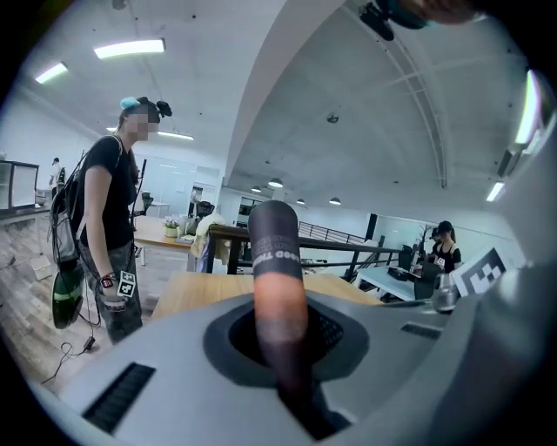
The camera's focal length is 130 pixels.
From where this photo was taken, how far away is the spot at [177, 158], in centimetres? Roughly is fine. Its depth is about 383 cm.
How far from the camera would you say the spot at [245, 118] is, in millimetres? 1231 mm, roughly.
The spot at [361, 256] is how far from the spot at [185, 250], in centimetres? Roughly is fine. Best guess: 500 cm.
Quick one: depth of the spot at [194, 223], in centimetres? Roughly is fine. 118 cm from the camera.
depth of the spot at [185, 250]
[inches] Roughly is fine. It's about 36 in away.
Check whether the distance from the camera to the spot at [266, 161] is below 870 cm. yes
